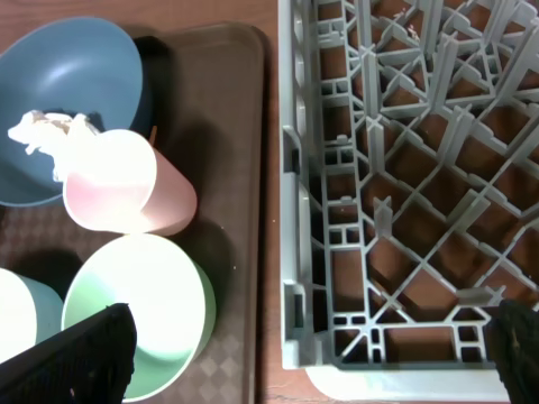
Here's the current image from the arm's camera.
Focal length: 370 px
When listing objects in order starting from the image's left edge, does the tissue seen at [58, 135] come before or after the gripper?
Before
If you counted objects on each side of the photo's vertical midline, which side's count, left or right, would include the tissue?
Left
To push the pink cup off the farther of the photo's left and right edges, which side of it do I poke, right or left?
Left
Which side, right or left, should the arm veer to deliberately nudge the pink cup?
Left
